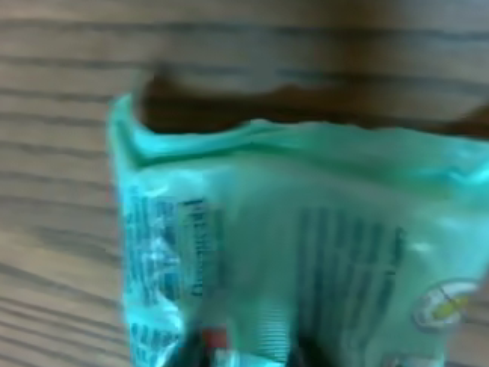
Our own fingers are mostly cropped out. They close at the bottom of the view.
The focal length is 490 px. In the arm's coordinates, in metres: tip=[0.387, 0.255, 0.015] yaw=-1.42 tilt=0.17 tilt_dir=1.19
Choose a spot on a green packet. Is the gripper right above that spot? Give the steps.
Green packet: at (313, 228)
Where the gripper would land: (245, 361)
Gap right in the image ≈ 0.011 m
Gap up in the image ≈ 0.027 m
Image right, in the arm's axes = (cos(yaw), sin(yaw)) = (cos(-1.42), sin(-1.42)) = (0.150, -0.989)
Image up, in the arm's axes = (-sin(yaw), cos(yaw)) = (0.989, 0.150)
Move = gap right × image right + gap up × image up = 0.011 × (0.150, -0.989) + 0.027 × (0.989, 0.150) = (0.028, -0.007) m
Goal = tip + move = (0.387, 0.255) + (0.028, -0.007) = (0.415, 0.248) m
Length of the move = √(0.028² + (-0.007)²) = 0.029 m
Lined up (within 0.02 m)? 0.029 ≥ 0.02, so no
